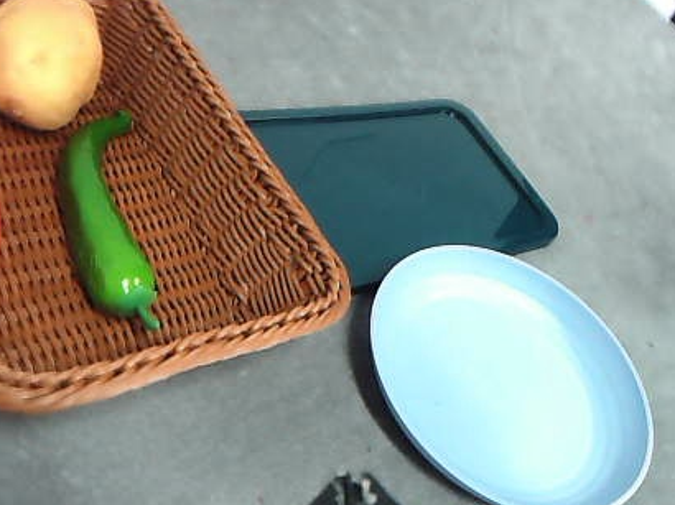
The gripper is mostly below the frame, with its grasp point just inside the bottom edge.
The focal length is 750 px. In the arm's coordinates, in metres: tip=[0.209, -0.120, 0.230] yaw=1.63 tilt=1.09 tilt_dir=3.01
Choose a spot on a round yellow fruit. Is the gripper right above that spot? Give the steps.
Round yellow fruit: pixel (40, 41)
Spot straight below the gripper: below the image
Error right in the image ≈ -0.128 m
Error up in the image ≈ 0.319 m
Image right, in the arm's axes = (cos(yaw), sin(yaw)) = (cos(1.63), sin(1.63)) = (-0.059, 0.998)
Image up, in the arm's axes = (-sin(yaw), cos(yaw)) = (-0.998, -0.059)
Move = error right × image right + error up × image up = -0.128 × (-0.059, 0.998) + 0.319 × (-0.998, -0.059) = (-0.311, -0.147) m
Target = tip + move = (0.209, -0.120) + (-0.311, -0.147) = (-0.102, -0.267) m
Distance to move = √((-0.311)² + (-0.147)²) = 0.344 m
Lined up (within 0.02 m)? 0.344 ≥ 0.02, so no
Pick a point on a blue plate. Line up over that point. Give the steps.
Blue plate: pixel (512, 387)
Spot straight below the gripper: below the image
Error right in the image ≈ 0.192 m
Error up in the image ≈ 0.230 m
Image right, in the arm's axes = (cos(yaw), sin(yaw)) = (cos(1.63), sin(1.63)) = (-0.059, 0.998)
Image up, in the arm's axes = (-sin(yaw), cos(yaw)) = (-0.998, -0.059)
Move = error right × image right + error up × image up = 0.192 × (-0.059, 0.998) + 0.230 × (-0.998, -0.059) = (-0.241, 0.178) m
Target = tip + move = (0.209, -0.120) + (-0.241, 0.178) = (-0.032, 0.058) m
Distance to move = √((-0.241)² + 0.178²) = 0.300 m
Lined up before moving (within 0.02 m)? 0.300 ≥ 0.02, so no
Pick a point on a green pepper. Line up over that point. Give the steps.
Green pepper: pixel (117, 277)
Spot straight below the gripper: below the image
Error right in the image ≈ -0.060 m
Error up in the image ≈ 0.197 m
Image right, in the arm's axes = (cos(yaw), sin(yaw)) = (cos(1.63), sin(1.63)) = (-0.059, 0.998)
Image up, in the arm's axes = (-sin(yaw), cos(yaw)) = (-0.998, -0.059)
Move = error right × image right + error up × image up = -0.060 × (-0.059, 0.998) + 0.197 × (-0.998, -0.059) = (-0.193, -0.072) m
Target = tip + move = (0.209, -0.120) + (-0.193, -0.072) = (0.016, -0.192) m
Distance to move = √((-0.193)² + (-0.072)²) = 0.206 m
Lined up before moving (within 0.02 m)? 0.206 ≥ 0.02, so no
